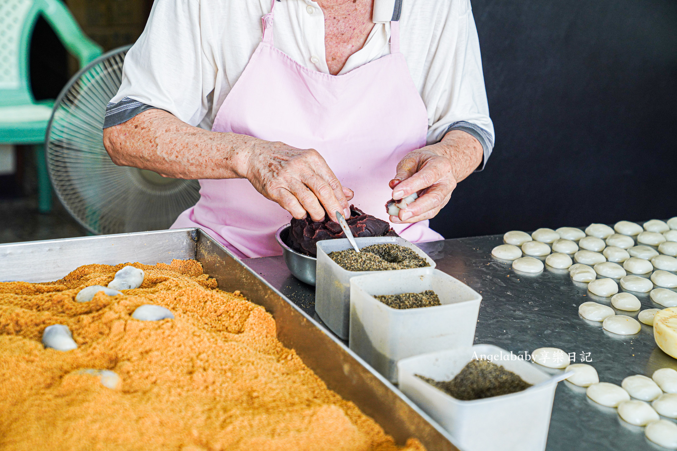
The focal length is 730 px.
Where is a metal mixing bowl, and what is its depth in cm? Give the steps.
Position in the image: (297, 258)
Edges: (277, 229), (314, 285)
Size in the image = √((314 - 277)² + (285 - 229)²) = 67 px
Physical size ≈ 8.6 cm
Distance = focal length · physical size / size in the image = 730 · 8.6 / 67 = 93.7 cm
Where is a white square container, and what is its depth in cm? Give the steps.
Position in the image: (410, 323)
Edges: (350, 327), (478, 306)
Size in the image = √((478 - 350)² + (327 - 306)²) = 130 px
Physical size ≈ 13.0 cm
Distance = focal length · physical size / size in the image = 730 · 13.0 / 130 = 73.0 cm
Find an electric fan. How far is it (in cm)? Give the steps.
Position in the image: (94, 166)
Edges: (68, 82), (139, 231)
Size in the image = √((139 - 68)² + (231 - 82)²) = 165 px
Physical size ≈ 34.9 cm
Distance = focal length · physical size / size in the image = 730 · 34.9 / 165 = 154.4 cm
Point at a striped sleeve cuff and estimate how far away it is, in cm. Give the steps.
Position in the image: (123, 111)
Edges: (103, 119), (153, 106)
Size in the image = √((153 - 103)² + (119 - 106)²) = 52 px
Physical size ≈ 7.6 cm
Distance = focal length · physical size / size in the image = 730 · 7.6 / 52 = 106.7 cm
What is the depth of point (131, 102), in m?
1.084
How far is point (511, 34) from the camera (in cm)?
181.9
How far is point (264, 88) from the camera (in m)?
1.138
